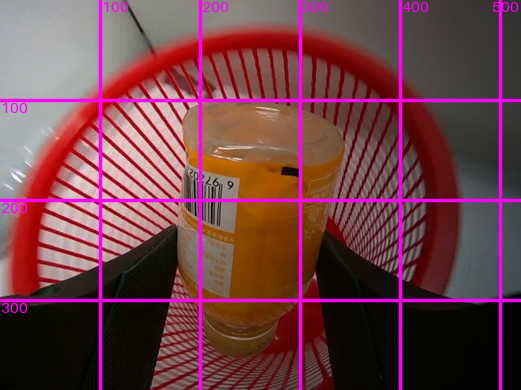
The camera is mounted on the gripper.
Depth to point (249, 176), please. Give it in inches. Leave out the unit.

3.9

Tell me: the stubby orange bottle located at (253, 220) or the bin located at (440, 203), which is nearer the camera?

stubby orange bottle

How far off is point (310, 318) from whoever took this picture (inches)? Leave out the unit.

11.7

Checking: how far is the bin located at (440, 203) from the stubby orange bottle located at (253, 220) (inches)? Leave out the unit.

4.6

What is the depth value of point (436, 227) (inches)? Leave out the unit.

6.5

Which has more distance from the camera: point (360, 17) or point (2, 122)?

point (2, 122)

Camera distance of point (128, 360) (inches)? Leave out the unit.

3.8

